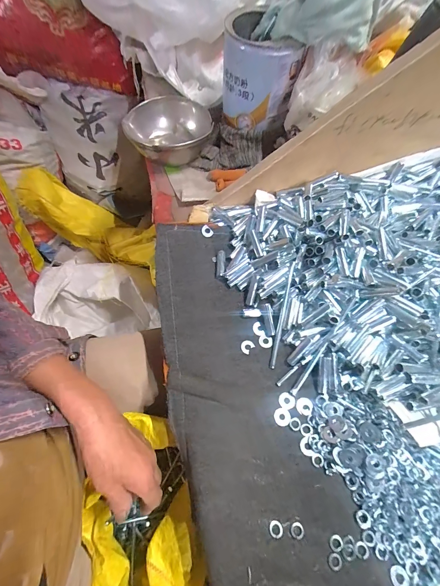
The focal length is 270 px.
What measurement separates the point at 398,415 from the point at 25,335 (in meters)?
0.440

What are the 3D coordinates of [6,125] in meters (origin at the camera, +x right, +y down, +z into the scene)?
(-0.539, -0.425, 0.685)

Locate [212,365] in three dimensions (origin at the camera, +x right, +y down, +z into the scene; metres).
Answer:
(-0.009, 0.091, 0.337)

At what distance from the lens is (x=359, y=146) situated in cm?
40.0

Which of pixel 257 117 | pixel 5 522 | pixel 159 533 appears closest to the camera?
pixel 5 522

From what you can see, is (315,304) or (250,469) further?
(315,304)

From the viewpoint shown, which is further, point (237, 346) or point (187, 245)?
point (187, 245)

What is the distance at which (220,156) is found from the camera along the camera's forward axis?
1.667 feet

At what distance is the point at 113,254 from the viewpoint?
2.660 feet

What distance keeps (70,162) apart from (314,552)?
102.2cm

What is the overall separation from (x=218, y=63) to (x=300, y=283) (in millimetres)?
577

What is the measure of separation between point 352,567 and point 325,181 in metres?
0.484

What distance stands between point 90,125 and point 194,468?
0.816 m

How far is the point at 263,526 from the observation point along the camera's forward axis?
27.9cm

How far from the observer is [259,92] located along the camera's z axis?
0.461m

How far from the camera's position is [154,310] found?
2.371 feet

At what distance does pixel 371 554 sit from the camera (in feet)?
0.899

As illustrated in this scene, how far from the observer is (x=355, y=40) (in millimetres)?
405

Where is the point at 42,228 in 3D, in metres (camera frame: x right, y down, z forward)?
(-0.581, -0.213, 0.889)

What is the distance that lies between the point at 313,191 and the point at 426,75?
7.02 inches

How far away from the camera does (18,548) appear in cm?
20.9

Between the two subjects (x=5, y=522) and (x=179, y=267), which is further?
(x=179, y=267)

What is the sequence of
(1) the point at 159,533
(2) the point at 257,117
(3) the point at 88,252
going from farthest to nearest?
(3) the point at 88,252, (2) the point at 257,117, (1) the point at 159,533
